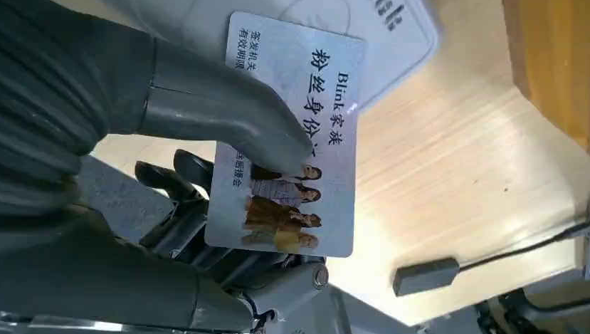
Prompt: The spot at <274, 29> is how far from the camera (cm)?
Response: 15.2

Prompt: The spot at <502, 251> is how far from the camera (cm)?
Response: 40.0

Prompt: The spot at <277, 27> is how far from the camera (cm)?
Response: 15.3

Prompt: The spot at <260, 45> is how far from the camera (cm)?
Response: 15.0

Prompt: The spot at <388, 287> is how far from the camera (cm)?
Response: 42.3

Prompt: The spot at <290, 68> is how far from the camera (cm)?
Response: 15.0

